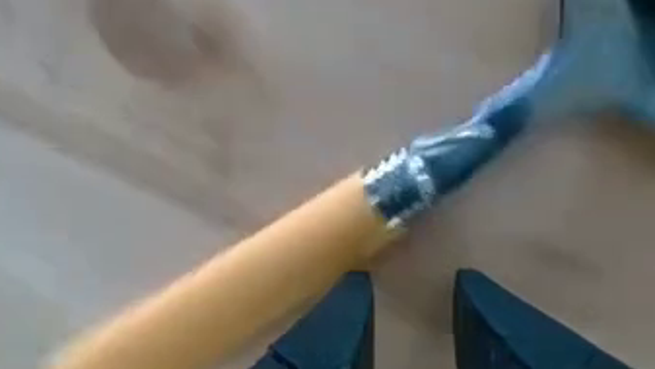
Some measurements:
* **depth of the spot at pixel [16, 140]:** 14.3 cm
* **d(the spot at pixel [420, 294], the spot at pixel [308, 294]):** 2.1 cm
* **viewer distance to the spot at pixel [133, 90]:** 12.9 cm
